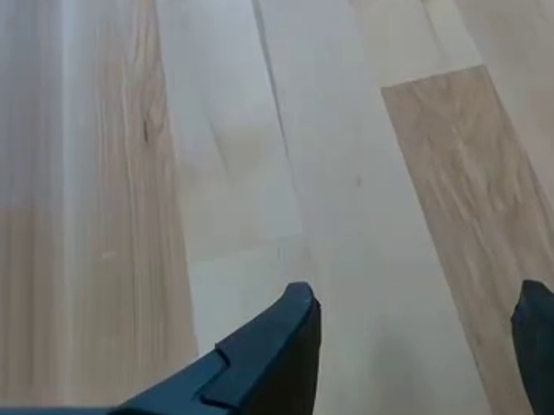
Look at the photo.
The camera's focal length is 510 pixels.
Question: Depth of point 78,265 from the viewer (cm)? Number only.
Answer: 19.8

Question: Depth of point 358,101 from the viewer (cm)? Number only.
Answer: 20.8

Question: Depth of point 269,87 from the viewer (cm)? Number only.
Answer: 21.9

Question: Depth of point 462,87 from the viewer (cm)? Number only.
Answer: 20.1

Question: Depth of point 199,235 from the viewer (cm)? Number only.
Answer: 19.4

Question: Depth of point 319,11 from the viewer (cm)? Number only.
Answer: 23.4

